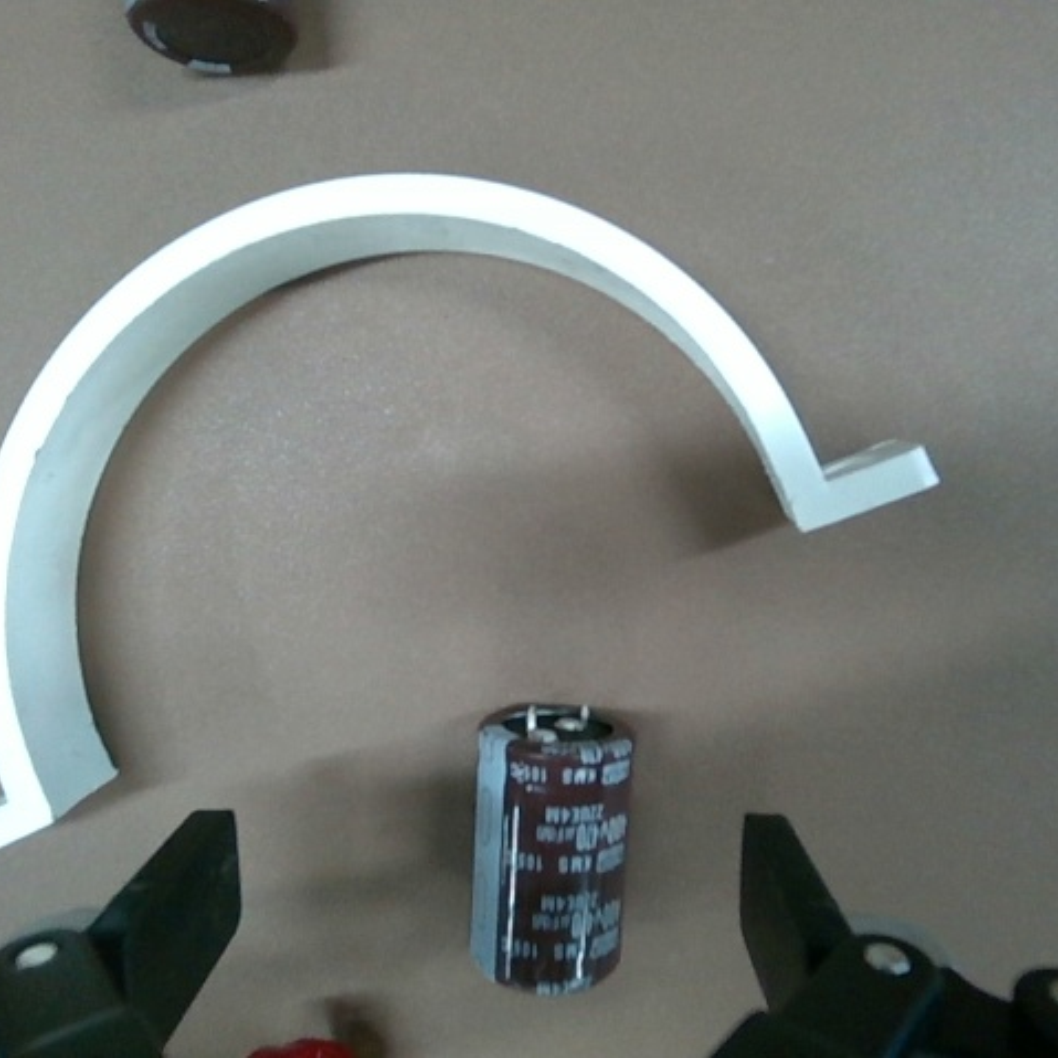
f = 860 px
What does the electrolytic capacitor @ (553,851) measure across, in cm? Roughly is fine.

About 3 cm

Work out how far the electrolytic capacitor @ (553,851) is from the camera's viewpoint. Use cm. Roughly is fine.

About 15 cm

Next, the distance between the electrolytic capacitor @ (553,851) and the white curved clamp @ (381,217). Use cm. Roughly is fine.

About 12 cm

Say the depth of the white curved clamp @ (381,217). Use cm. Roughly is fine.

About 15 cm

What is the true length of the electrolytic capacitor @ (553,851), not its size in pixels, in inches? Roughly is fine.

About 2 in

